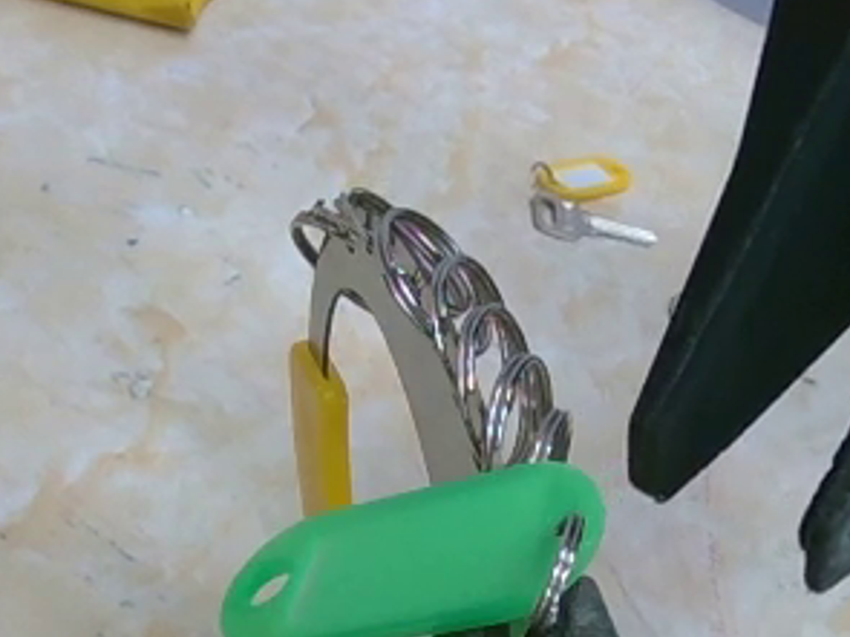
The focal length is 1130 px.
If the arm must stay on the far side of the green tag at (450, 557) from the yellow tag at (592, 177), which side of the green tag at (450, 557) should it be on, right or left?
left
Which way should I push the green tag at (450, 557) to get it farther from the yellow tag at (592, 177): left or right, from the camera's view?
left
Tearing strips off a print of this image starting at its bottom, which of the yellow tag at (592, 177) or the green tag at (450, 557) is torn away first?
the green tag
